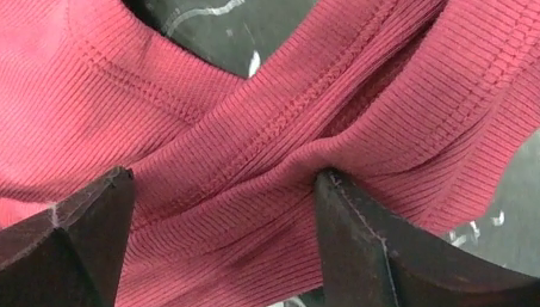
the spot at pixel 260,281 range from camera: 6 inches
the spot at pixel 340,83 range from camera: 5 inches
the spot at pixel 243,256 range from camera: 6 inches
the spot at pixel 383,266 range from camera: 3 inches
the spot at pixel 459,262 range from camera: 3 inches
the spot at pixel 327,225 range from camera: 5 inches
